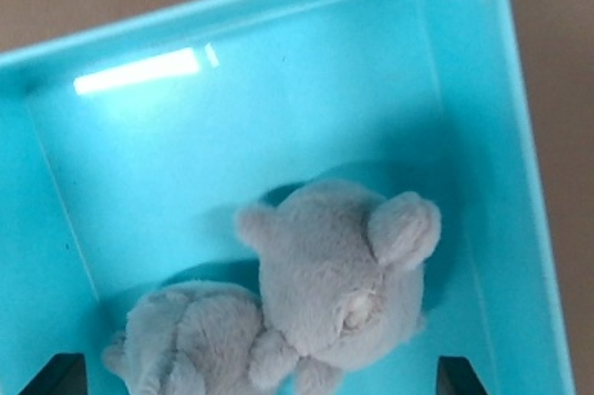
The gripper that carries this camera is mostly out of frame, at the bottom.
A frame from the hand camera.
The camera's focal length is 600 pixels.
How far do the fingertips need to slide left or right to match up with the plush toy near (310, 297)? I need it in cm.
1.5 cm to the right.
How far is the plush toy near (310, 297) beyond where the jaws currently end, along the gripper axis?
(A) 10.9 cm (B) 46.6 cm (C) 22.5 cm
(A) 10.9 cm
